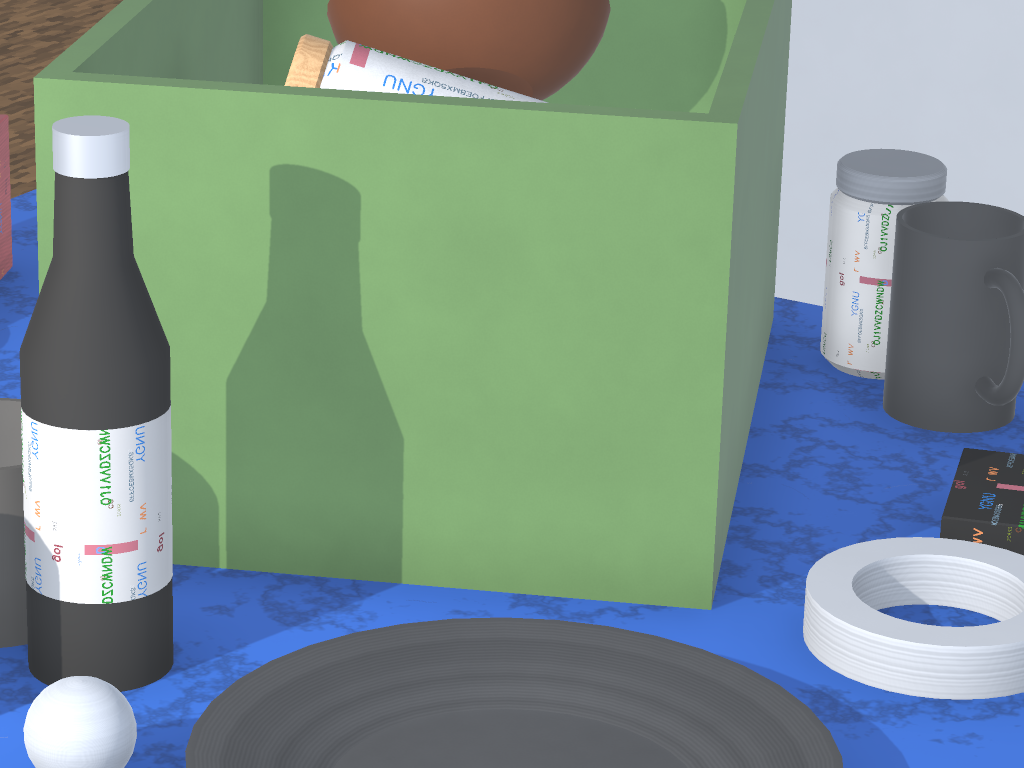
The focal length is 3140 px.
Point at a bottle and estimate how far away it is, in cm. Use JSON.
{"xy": [96, 433], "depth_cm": 124.1}
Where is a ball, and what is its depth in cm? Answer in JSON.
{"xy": [80, 725], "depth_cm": 117.9}
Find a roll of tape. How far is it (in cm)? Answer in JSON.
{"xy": [912, 646], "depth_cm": 129.2}
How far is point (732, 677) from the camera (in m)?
1.268
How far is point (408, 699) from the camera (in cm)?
126.6
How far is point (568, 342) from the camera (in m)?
1.342
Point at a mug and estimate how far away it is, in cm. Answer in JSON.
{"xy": [956, 317], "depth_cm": 156.6}
